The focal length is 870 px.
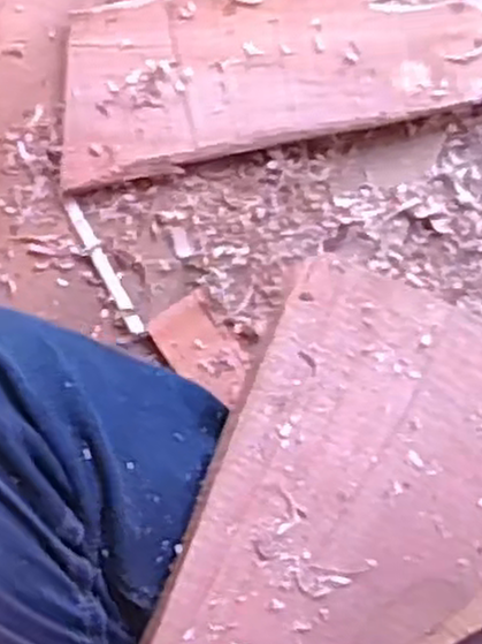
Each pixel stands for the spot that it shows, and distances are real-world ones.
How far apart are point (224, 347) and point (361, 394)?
0.172 metres

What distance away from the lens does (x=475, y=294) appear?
2.154ft

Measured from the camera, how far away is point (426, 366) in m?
0.473

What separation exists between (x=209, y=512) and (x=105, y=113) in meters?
0.317

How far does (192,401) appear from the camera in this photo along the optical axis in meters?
0.476

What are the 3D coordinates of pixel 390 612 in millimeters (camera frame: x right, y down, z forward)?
(73, 143, 430)

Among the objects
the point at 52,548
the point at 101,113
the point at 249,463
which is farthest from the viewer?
the point at 101,113

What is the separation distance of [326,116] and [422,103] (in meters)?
0.067

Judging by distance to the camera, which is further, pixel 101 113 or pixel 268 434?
pixel 101 113

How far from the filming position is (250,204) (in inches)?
25.21

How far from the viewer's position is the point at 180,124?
0.618 metres

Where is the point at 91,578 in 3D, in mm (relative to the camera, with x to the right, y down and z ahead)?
(-71, 121, 399)

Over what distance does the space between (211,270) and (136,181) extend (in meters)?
0.084

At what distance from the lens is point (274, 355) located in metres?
0.451

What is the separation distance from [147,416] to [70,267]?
21.3 cm

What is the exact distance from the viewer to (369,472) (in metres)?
0.448

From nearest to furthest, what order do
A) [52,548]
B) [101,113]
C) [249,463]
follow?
[52,548]
[249,463]
[101,113]

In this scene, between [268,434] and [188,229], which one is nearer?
[268,434]

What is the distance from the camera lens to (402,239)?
649 mm

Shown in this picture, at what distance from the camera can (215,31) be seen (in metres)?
0.622

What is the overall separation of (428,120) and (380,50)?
0.066 m

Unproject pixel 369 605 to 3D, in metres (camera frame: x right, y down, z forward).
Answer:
(0.063, 0.139, 0.428)
